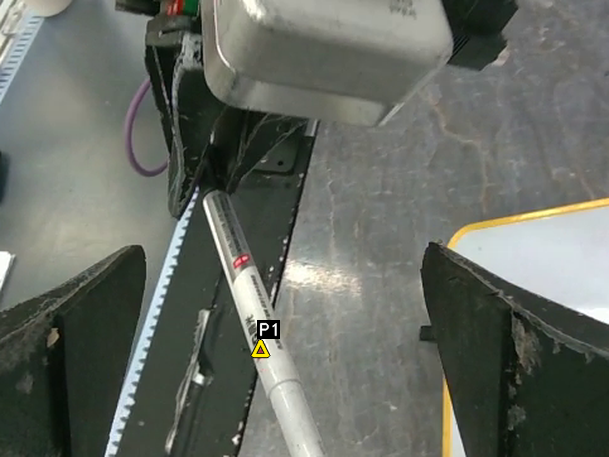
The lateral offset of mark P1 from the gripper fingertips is 0.7cm left.
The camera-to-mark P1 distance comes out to 14.8cm.
